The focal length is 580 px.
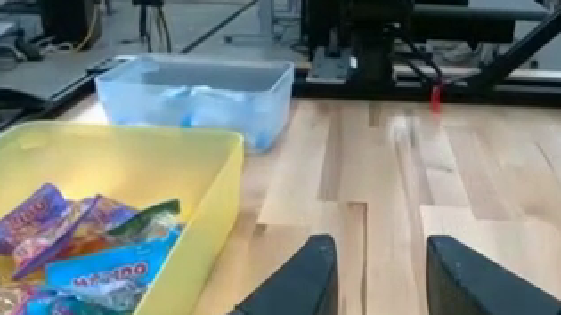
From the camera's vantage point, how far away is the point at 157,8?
123.9cm

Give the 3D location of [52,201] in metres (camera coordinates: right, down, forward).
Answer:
(-0.165, 0.033, 0.437)

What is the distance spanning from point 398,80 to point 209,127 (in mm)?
283

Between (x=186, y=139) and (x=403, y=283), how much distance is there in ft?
0.66

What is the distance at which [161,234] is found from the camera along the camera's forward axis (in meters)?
0.40

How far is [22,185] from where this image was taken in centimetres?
47.7

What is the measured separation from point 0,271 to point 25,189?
0.10 m

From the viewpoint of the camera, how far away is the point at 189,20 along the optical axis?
4.87 meters

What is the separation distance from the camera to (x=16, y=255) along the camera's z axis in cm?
38.5

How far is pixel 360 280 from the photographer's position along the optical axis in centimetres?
38.6

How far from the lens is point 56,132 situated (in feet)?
1.57

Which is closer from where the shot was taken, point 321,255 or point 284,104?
point 321,255

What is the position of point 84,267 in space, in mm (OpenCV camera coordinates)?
(-121, 69, 370)

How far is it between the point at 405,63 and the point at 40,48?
14.002ft

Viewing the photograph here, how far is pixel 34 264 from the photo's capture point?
380 millimetres

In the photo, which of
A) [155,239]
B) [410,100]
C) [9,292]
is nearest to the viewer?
[9,292]

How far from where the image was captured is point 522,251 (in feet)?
1.34

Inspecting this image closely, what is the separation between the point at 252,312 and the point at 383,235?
37.3 centimetres

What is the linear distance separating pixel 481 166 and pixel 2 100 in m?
0.52

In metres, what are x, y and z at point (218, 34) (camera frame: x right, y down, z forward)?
(-0.477, -0.968, 4.610)

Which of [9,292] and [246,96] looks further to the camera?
[246,96]

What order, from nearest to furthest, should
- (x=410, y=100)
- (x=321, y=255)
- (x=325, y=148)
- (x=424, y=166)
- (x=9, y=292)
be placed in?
(x=321, y=255), (x=9, y=292), (x=424, y=166), (x=325, y=148), (x=410, y=100)
